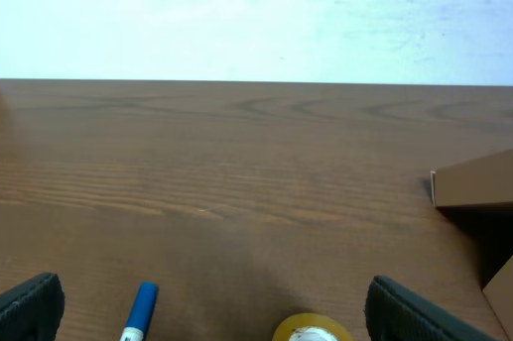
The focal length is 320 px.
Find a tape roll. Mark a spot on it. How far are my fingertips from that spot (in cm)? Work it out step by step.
Where the fingertips would meet: pixel (206, 293), depth ≈ 9.5 cm
Tape roll: pixel (312, 328), depth ≈ 21.9 cm
Ahead = object depth - fingertip depth = 21.9 - 9.5 = 12.4 cm
Right of the fingertips ≈ 7.1 cm
Down from the fingertips ≈ 6.8 cm
Total distance = √(ahead² + right² + down²) = √(12.4² + 7.1² + 6.8²) = 15.8 cm
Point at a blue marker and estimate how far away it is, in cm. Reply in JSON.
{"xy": [138, 322], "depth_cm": 23.2}
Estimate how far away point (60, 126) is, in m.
0.491
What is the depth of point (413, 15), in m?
0.474
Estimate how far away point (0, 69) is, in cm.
64.4
